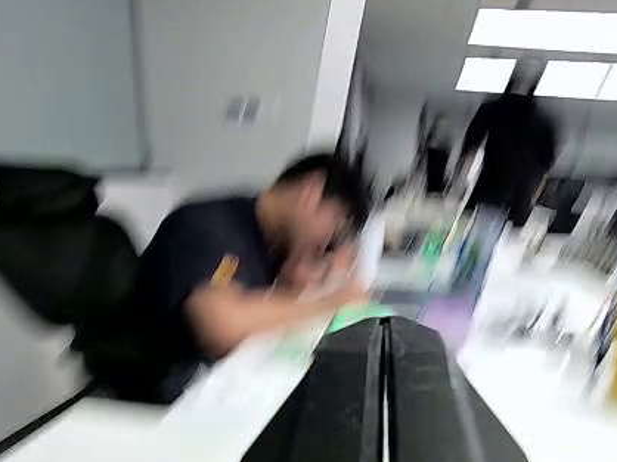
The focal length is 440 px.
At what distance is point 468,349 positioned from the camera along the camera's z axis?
707 mm

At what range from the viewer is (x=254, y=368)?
0.638m

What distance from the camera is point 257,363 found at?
655 millimetres

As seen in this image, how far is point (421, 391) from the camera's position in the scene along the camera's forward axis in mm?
63

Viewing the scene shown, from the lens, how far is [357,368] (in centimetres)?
7.1

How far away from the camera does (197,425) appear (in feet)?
1.659

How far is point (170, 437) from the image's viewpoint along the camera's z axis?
487 millimetres
